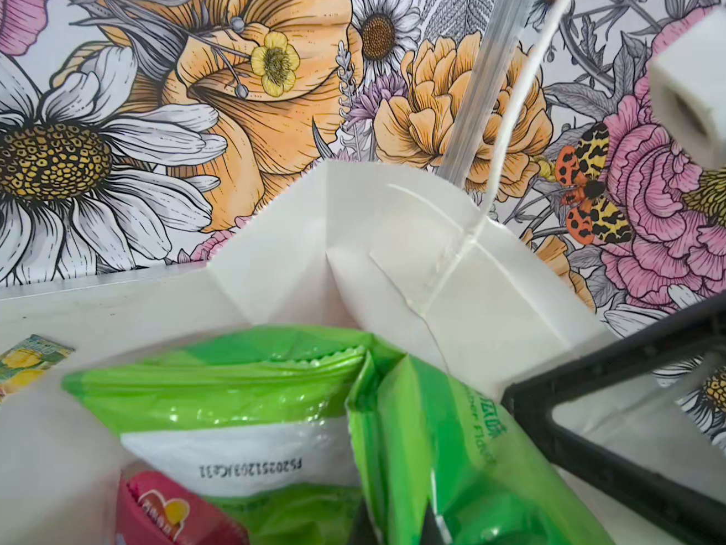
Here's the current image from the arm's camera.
Give me the range from the camera to the spot at (691, 135). In mm, please. Tell me briefly.

I'd say 106 millimeters.

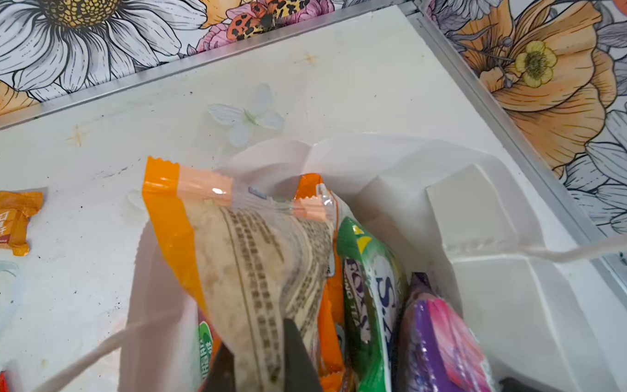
Give me the range from the camera to the spot at (453, 261). In mm, please. Tell me briefly.

I'd say 181 millimeters.

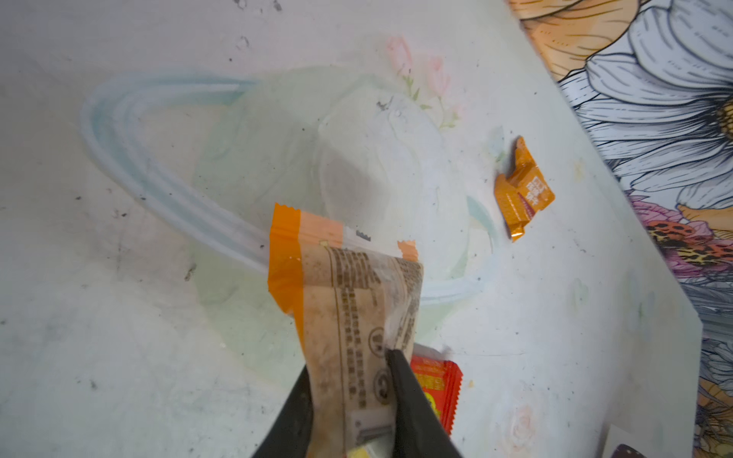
Give me the range from the camera to the spot at (416, 419). In mm, please. Tell me briefly.

I'd say 64 millimeters.

